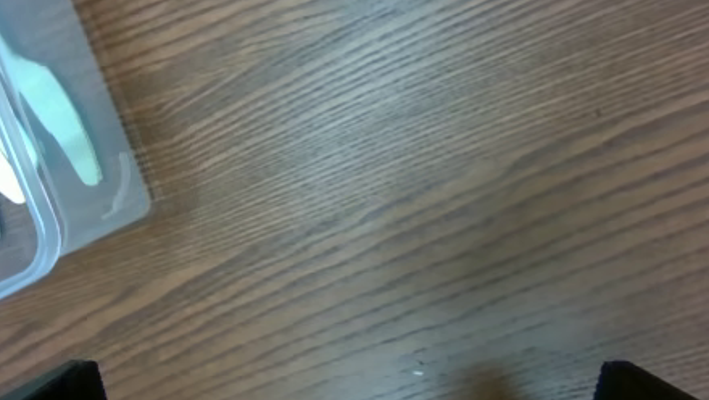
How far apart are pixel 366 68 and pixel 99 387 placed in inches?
8.19

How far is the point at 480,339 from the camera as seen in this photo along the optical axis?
27.9cm

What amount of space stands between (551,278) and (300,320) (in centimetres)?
13.6

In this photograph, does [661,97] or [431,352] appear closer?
[661,97]

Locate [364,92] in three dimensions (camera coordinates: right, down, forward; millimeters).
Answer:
(5, -55, 270)

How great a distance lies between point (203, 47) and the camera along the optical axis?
279 mm

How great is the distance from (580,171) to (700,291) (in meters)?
0.083

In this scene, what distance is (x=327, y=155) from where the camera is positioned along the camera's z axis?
0.277 metres

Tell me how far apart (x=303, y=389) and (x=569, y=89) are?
8.43 inches

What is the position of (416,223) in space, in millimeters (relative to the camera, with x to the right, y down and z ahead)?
(32, 12, 276)

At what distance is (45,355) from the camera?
322 mm

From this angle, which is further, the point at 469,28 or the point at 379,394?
the point at 379,394

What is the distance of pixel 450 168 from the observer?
269 millimetres

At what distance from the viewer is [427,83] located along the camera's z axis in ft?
0.869

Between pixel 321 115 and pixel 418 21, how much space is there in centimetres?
6.8

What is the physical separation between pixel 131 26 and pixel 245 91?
0.244 ft

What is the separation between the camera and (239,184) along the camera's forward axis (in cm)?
28.7

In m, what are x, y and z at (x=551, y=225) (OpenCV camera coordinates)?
(0.099, 0.013, 0.266)

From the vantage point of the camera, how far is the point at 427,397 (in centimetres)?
28.8

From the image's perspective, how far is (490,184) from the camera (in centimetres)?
26.7

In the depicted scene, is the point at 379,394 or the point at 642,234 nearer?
the point at 642,234
